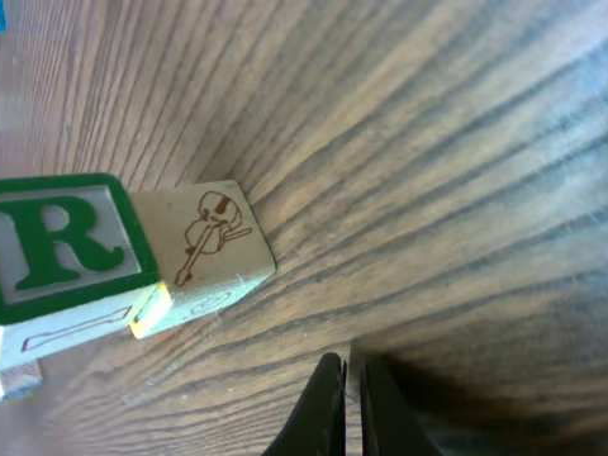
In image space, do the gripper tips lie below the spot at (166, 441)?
No
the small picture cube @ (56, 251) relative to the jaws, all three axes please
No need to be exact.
Left 60 millimetres; up 33 millimetres; back 2 millimetres
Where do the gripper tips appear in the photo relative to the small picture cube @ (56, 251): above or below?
Below
